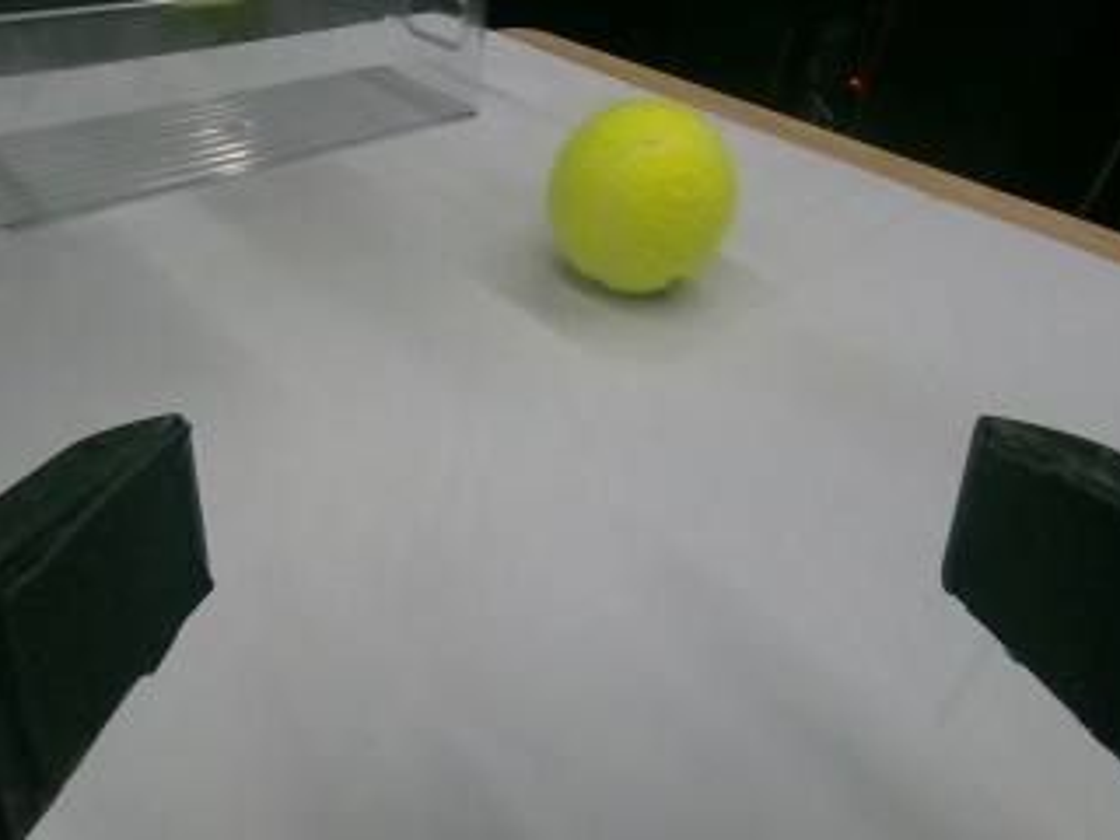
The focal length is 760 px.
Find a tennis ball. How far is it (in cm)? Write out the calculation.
Location: (642, 194)
Edge pixels: (644, 103), (644, 292)
Apparent span = 292 - 103 = 189 px
True span ~ 6.2 cm
Depth = focal length * true span / apparent span = 760 * 6.2 / 189 = 24.9 cm
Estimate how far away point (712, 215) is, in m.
0.25
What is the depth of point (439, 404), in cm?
22.8
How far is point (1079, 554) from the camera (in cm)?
7.4
